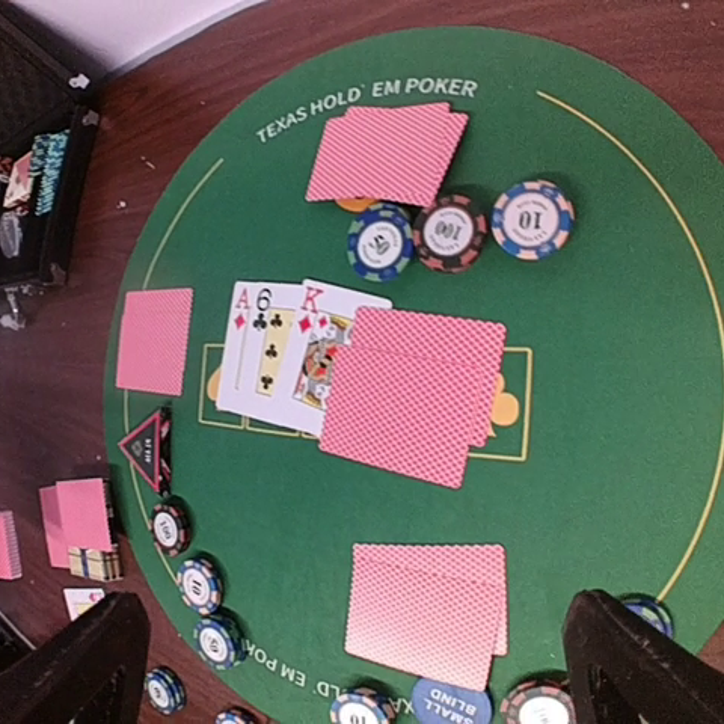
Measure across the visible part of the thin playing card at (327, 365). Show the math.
Real size ≈ 8.9 cm
Endpoints: (309, 434), (348, 288)
Size in the image = √((348 - 309)² + (434 - 288)²) = 151 px
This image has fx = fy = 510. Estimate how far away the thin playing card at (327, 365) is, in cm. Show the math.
Distance = focal length · real size / size in the image = 510 · 8.9 / 151 = 30.1 cm
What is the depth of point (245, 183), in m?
0.351
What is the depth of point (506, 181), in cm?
25.4
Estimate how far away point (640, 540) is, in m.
0.205
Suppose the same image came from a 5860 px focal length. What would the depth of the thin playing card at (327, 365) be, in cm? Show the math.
Distance = focal length · real size / size in the image = 5860 · 8.9 / 151 = 345.4 cm
